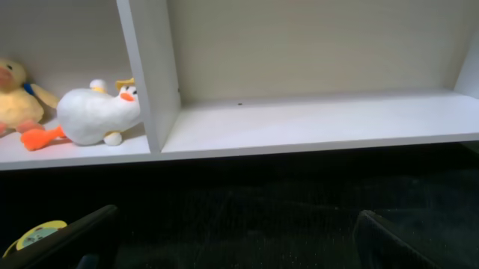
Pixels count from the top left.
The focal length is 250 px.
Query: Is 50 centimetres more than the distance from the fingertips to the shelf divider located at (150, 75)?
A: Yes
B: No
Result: A: Yes
